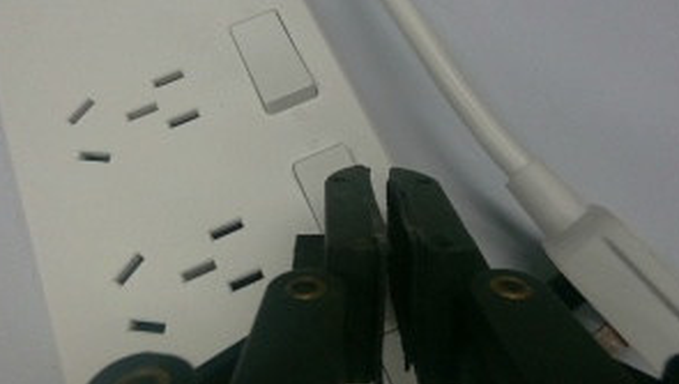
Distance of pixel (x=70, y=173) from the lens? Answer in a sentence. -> The distance from the camera to pixel (x=70, y=173) is 12.0cm.
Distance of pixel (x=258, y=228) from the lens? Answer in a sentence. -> The distance from the camera to pixel (x=258, y=228) is 11.4cm.
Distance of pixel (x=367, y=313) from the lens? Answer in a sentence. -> The distance from the camera to pixel (x=367, y=313) is 7.6cm.
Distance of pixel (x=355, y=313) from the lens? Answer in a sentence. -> The distance from the camera to pixel (x=355, y=313) is 7.6cm.
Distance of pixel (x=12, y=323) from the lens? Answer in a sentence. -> The distance from the camera to pixel (x=12, y=323) is 13.3cm.
